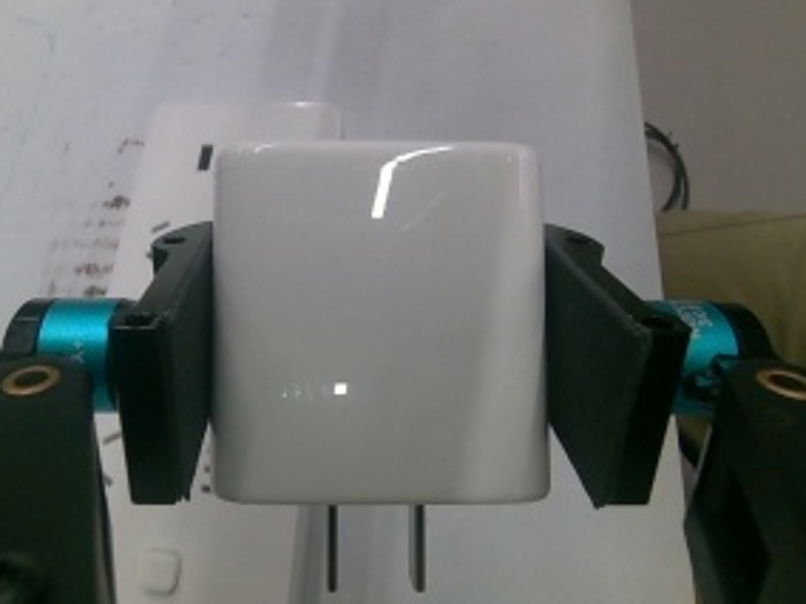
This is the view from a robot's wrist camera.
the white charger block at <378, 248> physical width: 5 cm
